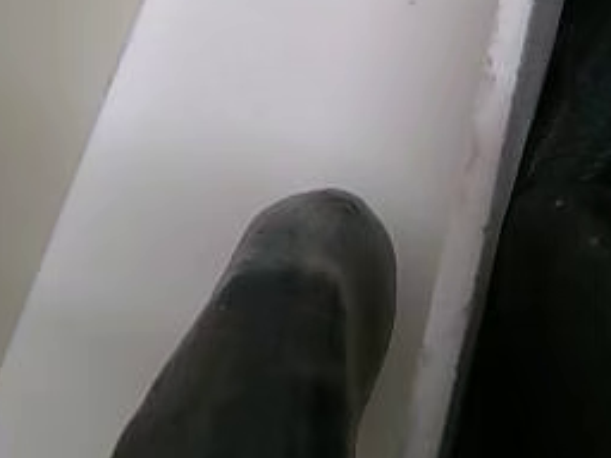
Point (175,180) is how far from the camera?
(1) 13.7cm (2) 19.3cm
1
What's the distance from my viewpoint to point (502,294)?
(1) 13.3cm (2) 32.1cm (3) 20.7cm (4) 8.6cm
4
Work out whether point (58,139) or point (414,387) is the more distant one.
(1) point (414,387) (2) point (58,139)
2
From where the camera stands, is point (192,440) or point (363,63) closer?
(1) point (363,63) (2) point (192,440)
2
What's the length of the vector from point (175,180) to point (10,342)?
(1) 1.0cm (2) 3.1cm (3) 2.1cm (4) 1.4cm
2
